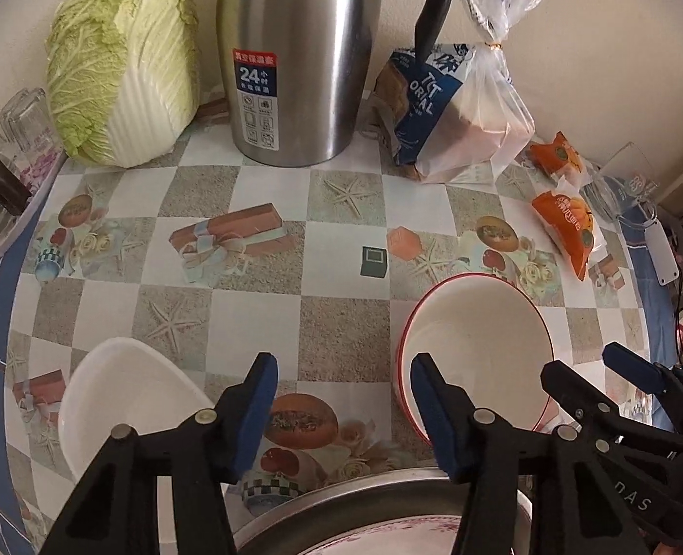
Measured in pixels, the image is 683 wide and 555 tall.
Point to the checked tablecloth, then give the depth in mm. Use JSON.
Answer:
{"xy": [343, 333], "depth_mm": 208}

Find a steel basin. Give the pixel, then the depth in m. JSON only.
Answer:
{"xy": [343, 498], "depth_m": 0.119}

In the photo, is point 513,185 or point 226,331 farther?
point 513,185

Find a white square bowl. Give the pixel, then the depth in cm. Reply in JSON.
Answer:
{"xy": [119, 401], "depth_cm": 16.4}

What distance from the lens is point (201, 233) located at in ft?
0.725

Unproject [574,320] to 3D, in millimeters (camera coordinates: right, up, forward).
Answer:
(245, -44, 242)

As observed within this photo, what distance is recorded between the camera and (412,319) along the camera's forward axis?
15.6 cm

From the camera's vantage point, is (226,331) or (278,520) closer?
(278,520)

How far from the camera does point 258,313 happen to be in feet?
0.674

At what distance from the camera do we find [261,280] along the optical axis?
0.214 metres

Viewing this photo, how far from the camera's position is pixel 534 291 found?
9.66 inches

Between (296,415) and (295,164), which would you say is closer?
(296,415)

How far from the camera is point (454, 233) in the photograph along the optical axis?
0.830ft

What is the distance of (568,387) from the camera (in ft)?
0.352

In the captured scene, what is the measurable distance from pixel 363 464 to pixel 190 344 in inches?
5.85

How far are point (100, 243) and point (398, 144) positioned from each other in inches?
11.30

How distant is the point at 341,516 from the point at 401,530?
0.168ft

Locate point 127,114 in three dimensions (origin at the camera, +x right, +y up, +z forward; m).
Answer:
(-0.164, 0.126, 0.159)

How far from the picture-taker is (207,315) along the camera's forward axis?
0.199 meters

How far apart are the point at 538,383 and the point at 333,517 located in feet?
0.492

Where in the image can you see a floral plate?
(372, 552)
